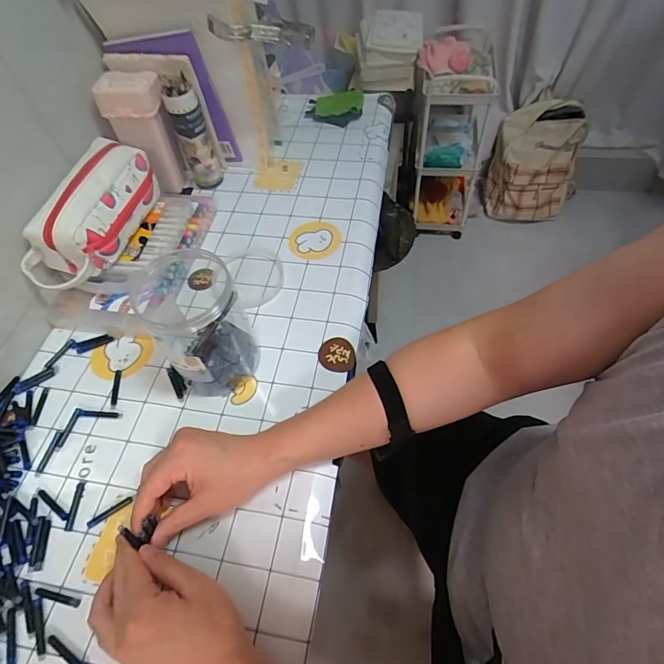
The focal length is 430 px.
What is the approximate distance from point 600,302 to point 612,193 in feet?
6.067

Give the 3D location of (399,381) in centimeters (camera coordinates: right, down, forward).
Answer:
(6.6, 4.9, 41.9)

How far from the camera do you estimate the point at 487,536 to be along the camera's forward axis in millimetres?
435

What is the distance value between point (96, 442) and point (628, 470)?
1.679 feet

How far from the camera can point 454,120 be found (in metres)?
1.683

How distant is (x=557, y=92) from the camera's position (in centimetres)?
164.9

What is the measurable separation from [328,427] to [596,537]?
23.1 centimetres

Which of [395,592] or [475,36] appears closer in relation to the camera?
[395,592]

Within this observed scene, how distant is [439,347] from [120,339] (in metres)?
0.418

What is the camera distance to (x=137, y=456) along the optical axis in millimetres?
479

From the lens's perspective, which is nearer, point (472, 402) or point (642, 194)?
point (472, 402)

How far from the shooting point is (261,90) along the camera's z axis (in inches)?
27.73

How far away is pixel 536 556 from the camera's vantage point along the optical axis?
0.353 m

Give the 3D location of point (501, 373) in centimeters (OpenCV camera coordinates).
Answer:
(16.1, 4.0, 40.5)

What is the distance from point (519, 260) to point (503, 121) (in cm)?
55.5

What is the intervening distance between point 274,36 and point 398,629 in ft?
4.064

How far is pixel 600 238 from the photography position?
1.731m

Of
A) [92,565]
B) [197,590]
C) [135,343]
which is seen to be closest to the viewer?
[197,590]

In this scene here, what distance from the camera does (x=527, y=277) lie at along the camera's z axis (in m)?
1.811

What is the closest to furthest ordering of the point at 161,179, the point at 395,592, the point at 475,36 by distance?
the point at 161,179, the point at 395,592, the point at 475,36

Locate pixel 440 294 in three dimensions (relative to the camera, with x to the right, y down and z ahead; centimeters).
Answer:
(46.5, -16.3, 182.8)

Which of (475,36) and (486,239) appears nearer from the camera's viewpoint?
(475,36)

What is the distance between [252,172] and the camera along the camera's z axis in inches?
30.33
